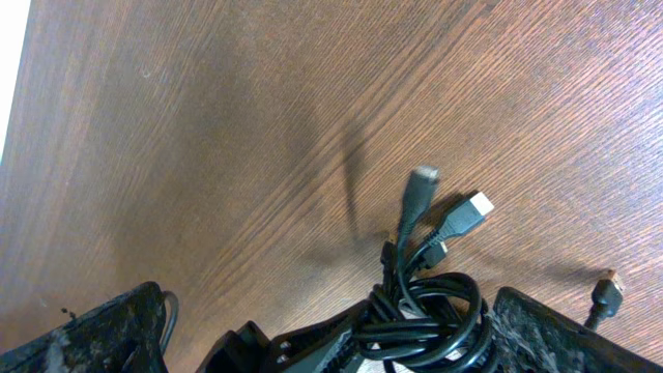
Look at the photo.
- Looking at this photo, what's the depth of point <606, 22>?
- 18.8 centimetres
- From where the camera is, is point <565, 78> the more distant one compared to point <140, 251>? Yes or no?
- no
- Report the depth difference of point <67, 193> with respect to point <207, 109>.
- 14.7 centimetres
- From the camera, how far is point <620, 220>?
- 20.7 centimetres
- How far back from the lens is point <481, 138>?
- 23.0 centimetres
